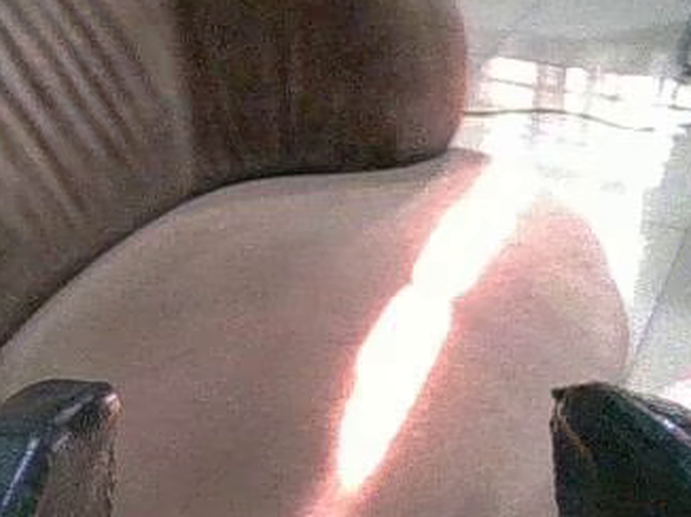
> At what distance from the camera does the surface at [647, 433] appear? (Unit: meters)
roughly 0.086 meters
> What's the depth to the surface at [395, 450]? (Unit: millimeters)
roughly 612 millimeters
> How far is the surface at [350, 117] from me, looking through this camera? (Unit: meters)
roughly 0.964 meters
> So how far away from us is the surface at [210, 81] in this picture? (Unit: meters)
roughly 0.929 meters
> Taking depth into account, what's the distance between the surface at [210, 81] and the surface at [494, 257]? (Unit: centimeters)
roughly 35.9 centimeters
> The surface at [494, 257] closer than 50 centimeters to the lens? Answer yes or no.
no
